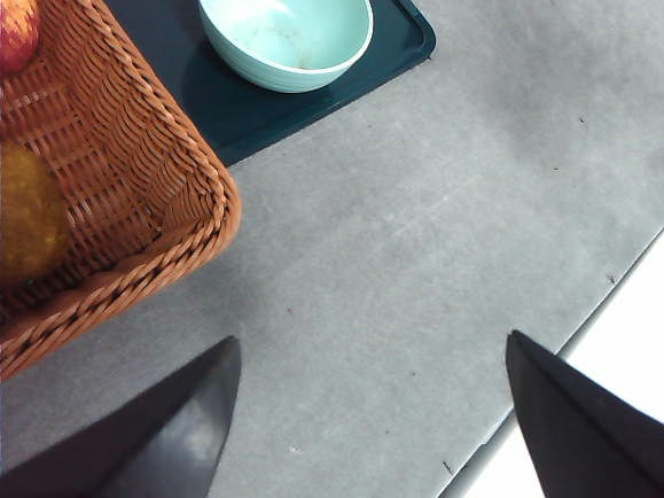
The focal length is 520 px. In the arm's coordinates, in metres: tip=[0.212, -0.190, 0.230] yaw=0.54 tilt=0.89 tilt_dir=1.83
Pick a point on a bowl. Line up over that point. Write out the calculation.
Bowl: pixel (287, 13)
Spot straight below the gripper: (260, 437)
Gap right in the image ≈ -0.013 m (measured in the arm's xy plane; from this camera angle, the point appears right of the landing spot)
Gap up in the image ≈ 0.309 m
Image right, in the arm's axes = (cos(yaw), sin(yaw)) = (cos(0.54), sin(0.54)) = (0.858, 0.514)
Image up, in the arm's axes = (-sin(yaw), cos(yaw)) = (-0.514, 0.858)
Move = gap right · image right + gap up · image up = -0.013 · (0.858, 0.514) + 0.309 · (-0.514, 0.858) = (-0.170, 0.258) m
Goal = tip + move = (0.212, -0.190) + (-0.170, 0.258) = (0.042, 0.068) m
Length of the move = √((-0.170)² + 0.258²) = 0.309 m
Already lined up (within 0.02 m)? 0.309 ≥ 0.02, so no
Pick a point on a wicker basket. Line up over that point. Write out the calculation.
Wicker basket: pixel (151, 196)
Spot straight below the gripper: (260, 437)
Gap right in the image ≈ -0.080 m
Gap up in the image ≈ 0.127 m
Image right, in the arm's axes = (cos(yaw), sin(yaw)) = (cos(0.54), sin(0.54)) = (0.858, 0.514)
Image up, in the arm's axes = (-sin(yaw), cos(yaw)) = (-0.514, 0.858)
Move = gap right · image right + gap up · image up = -0.080 · (0.858, 0.514) + 0.127 · (-0.514, 0.858) = (-0.134, 0.068) m
Goal = tip + move = (0.212, -0.190) + (-0.134, 0.068) = (0.078, -0.122) m
Length of the move = √((-0.134)² + 0.068²) = 0.150 m
Already lined up (within 0.02 m)? 0.150 ≥ 0.02, so no
